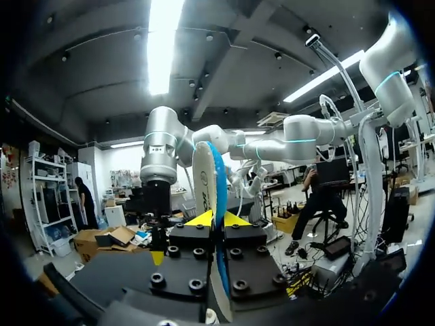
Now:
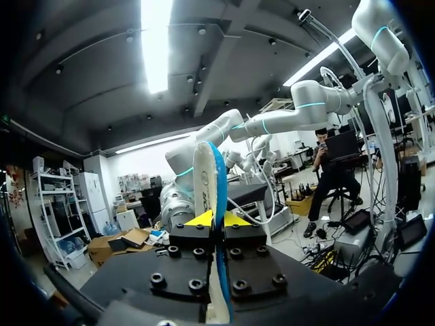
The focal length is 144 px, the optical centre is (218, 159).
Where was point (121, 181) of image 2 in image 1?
[113, 176]
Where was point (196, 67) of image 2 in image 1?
[199, 72]
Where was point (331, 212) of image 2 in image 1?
[315, 232]
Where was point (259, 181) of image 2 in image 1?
[247, 195]
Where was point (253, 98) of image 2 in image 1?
[252, 109]
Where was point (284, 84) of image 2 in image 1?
[284, 100]
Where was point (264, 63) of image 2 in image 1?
[268, 76]
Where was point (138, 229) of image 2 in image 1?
[125, 228]
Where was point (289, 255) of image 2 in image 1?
hidden
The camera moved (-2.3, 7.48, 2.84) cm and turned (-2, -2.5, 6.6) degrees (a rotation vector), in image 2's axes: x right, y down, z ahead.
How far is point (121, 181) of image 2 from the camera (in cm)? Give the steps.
Match in image 1: (113, 176)
Lens distortion: too large to triangulate
Estimated depth ≈ 403.8 cm
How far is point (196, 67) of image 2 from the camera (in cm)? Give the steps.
Match in image 1: (199, 72)
Lens distortion: too large to triangulate
Estimated depth ≈ 273.7 cm
